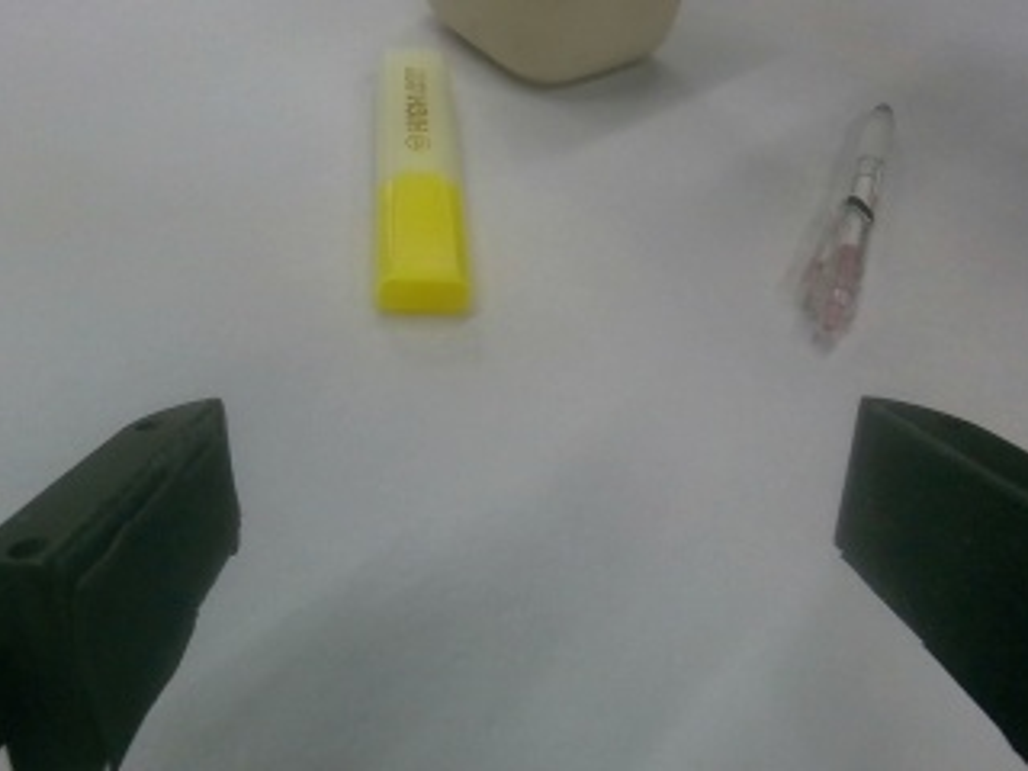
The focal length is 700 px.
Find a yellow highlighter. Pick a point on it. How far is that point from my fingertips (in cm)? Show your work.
Where the fingertips would meet: pixel (529, 432), depth ≈ 11.4 cm
Yellow highlighter: pixel (425, 252), depth ≈ 17.6 cm
Forward = object depth - fingertip depth = 17.6 - 11.4 = 6.2 cm
Right of the fingertips ≈ -2.1 cm
Down from the fingertips ≈ -4.1 cm
Straight-line distance = √(forward² + right² + down²) = √(6.2² + (-2.1)² + (-4.1)²) = 7.7 cm
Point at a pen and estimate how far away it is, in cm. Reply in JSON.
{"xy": [830, 287], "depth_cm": 19.5}
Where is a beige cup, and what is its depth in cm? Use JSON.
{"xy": [557, 40], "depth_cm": 23.9}
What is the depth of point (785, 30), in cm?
32.3
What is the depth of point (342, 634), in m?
0.128
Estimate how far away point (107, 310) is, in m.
0.169
